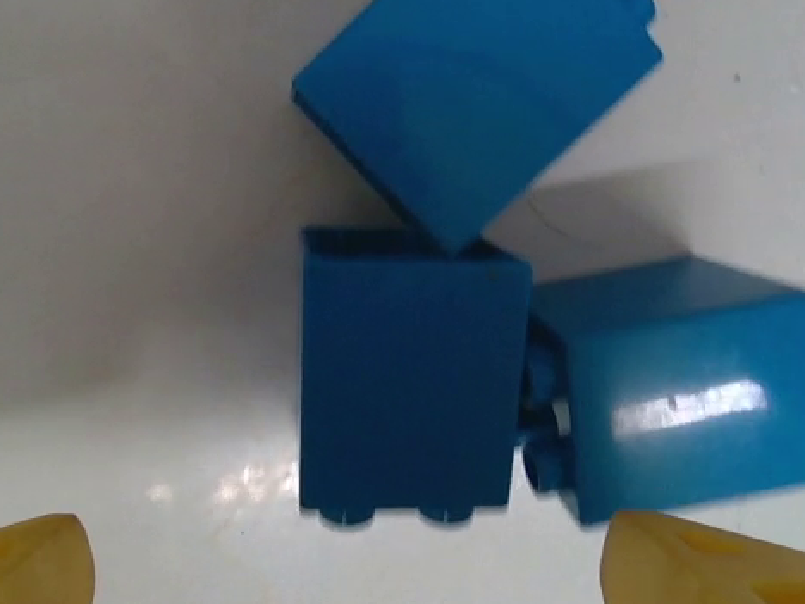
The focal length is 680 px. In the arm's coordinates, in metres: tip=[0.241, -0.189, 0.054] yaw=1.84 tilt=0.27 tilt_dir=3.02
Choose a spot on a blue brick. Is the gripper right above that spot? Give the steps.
Blue brick: pixel (499, 43)
Where the gripper would land: (341, 524)
Offset right in the picture ≈ 0.021 m
Offset up in the picture ≈ 0.067 m
Picture right, in the arm's axes = (cos(yaw), sin(yaw)) = (cos(1.84), sin(1.84)) = (-0.266, 0.964)
Picture up, in the arm's axes = (-sin(yaw), cos(yaw)) = (-0.964, -0.266)
Move = offset right × picture right + offset up × picture up = 0.021 × (-0.266, 0.964) + 0.067 × (-0.964, -0.266) = (-0.070, 0.002) m
Target = tip + move = (0.241, -0.189) + (-0.070, 0.002) = (0.171, -0.187) m
Distance to move = √((-0.070)² + 0.002²) = 0.070 m
Lined up (within 0.02 m)? 0.070 ≥ 0.02, so no
